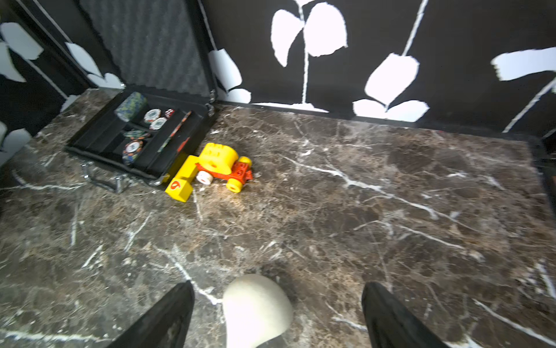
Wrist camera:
Input: How far does the camera sit from the spot at x=260, y=336?
Output: About 212 millimeters
Input: Find the depth of the spot at x=470, y=175.
Output: About 325 millimeters
Input: Compute the depth of the spot at x=248, y=64 in camera coordinates.
Output: About 434 millimeters
Input: Do you think the spot at x=139, y=216 or the spot at x=338, y=247 is closer to the camera?
Output: The spot at x=338, y=247
Input: What's farther from the viewpoint: the spot at x=375, y=23 or the spot at x=159, y=213?
Output: The spot at x=159, y=213
Input: how far apart the spot at x=139, y=216 and the spot at x=260, y=336
Output: About 297 millimeters
Input: How far are the spot at x=338, y=247 and the spot at x=375, y=23 from each other?
Output: About 333 millimeters
